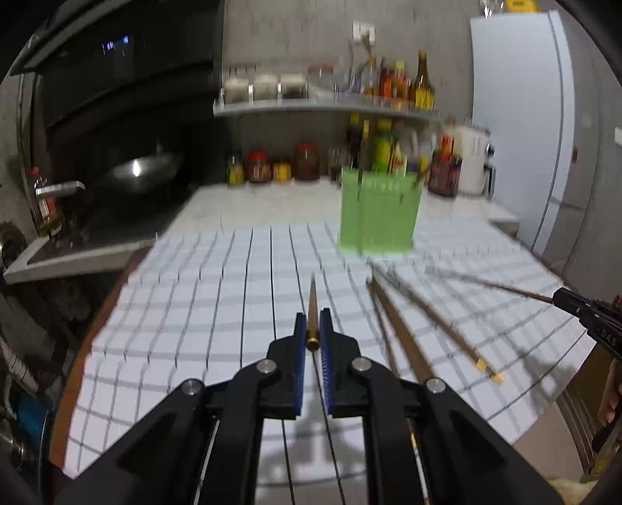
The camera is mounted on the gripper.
Question: Depth of the spot at (114, 285) from the viewer? Roughly is fine. Reply in plain English.
Answer: Seen from the camera, the spot at (114, 285) lies at a depth of 33 cm.

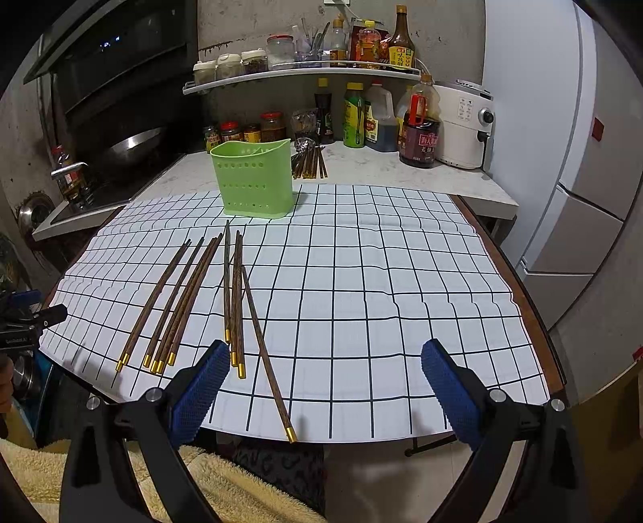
Question: Depth of the spot at (474, 312) from the viewer? Roughly is fine. Reply in plain English.
Answer: Seen from the camera, the spot at (474, 312) lies at a depth of 29 cm.

